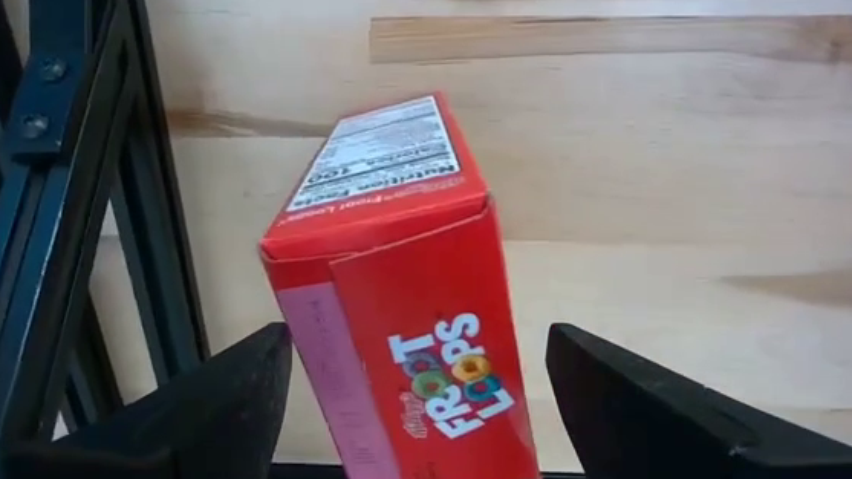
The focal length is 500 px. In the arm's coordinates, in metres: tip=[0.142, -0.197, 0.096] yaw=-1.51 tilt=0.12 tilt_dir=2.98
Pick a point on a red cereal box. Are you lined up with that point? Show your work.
Red cereal box: at (401, 305)
Where the gripper would land: (427, 348)
Gap right in the image ≈ -0.006 m
Gap up in the image ≈ 0.017 m
Image right, in the arm's axes = (cos(yaw), sin(yaw)) = (cos(-1.51), sin(-1.51)) = (0.061, -0.998)
Image up, in the arm's axes = (-sin(yaw), cos(yaw)) = (0.998, 0.061)
Move = gap right × image right + gap up × image up = -0.006 × (0.061, -0.998) + 0.017 × (0.998, 0.061) = (0.017, 0.007) m
Goal = tip + move = (0.142, -0.197) + (0.017, 0.007) = (0.159, -0.190) m
Distance to move = √(0.017² + 0.007²) = 0.018 m
Lined up (within 0.02 m)? 0.018 < 0.02, so yes
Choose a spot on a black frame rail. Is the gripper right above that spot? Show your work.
Black frame rail: at (43, 211)
Where the gripper would land: (427, 348)
Gap right in the image ≈ -0.109 m
Gap up in the image ≈ 0.017 m
Image right, in the arm's axes = (cos(yaw), sin(yaw)) = (cos(-1.51), sin(-1.51)) = (0.061, -0.998)
Image up, in the arm's axes = (-sin(yaw), cos(yaw)) = (0.998, 0.061)
Move = gap right × image right + gap up × image up = -0.109 × (0.061, -0.998) + 0.017 × (0.998, 0.061) = (0.010, 0.110) m
Goal = tip + move = (0.142, -0.197) + (0.010, 0.110) = (0.152, -0.087) m
Distance to move = √(0.010² + 0.110²) = 0.110 m
Lined up (within 0.02 m)? 0.110 ≥ 0.02, so no
